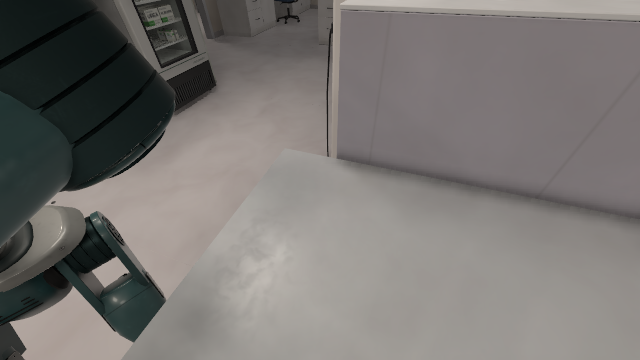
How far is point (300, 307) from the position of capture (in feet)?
1.151

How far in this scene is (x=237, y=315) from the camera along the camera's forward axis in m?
0.345

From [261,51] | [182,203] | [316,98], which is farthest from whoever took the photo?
[261,51]

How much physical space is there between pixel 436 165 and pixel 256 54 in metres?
4.316

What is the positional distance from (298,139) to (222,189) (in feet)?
2.648

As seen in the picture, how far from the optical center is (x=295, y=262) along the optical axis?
0.401 m

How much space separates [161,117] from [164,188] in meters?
2.002

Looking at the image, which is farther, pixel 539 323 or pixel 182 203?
pixel 182 203

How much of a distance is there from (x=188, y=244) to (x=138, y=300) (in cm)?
96.1

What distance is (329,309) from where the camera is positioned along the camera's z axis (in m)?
0.348

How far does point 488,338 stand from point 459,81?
36.9cm

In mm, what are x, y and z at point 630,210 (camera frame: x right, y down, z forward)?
(549, 54, 444)

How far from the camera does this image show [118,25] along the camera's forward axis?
6.830 ft

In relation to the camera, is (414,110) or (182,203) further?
(182,203)

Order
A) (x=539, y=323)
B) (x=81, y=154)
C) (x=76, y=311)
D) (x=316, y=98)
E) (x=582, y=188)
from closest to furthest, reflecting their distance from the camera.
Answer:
(x=81, y=154) → (x=539, y=323) → (x=582, y=188) → (x=76, y=311) → (x=316, y=98)

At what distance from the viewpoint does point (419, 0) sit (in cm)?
39.7

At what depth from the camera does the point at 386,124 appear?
49.6cm

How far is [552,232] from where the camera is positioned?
0.432 metres

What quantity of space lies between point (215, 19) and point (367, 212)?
18.938 ft

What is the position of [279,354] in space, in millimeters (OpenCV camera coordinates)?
(-50, 216, 311)

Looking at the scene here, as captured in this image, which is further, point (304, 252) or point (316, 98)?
point (316, 98)

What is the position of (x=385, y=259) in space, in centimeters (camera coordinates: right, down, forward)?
(10.5, 12.7, 40.2)

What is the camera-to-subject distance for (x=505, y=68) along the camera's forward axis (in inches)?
14.66
